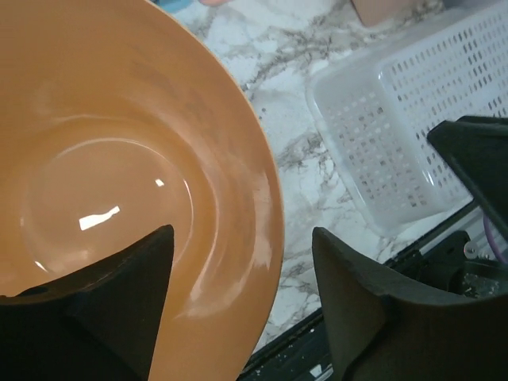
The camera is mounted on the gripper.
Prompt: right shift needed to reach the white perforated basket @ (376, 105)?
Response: Yes.

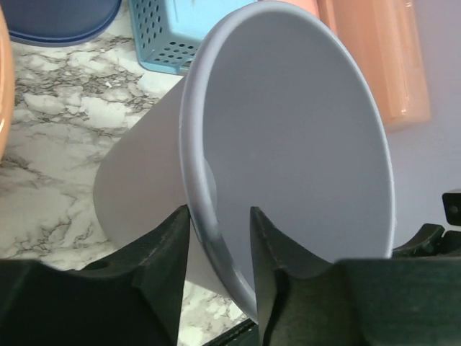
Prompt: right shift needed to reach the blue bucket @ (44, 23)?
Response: No.

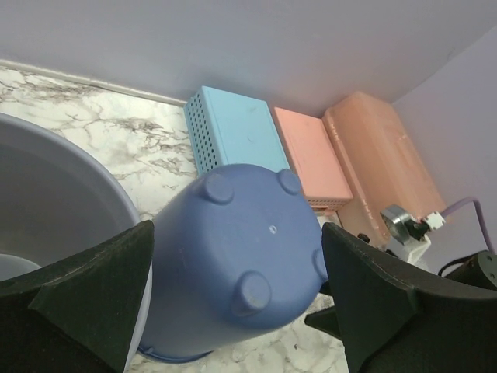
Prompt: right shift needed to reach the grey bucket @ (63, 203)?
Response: No.

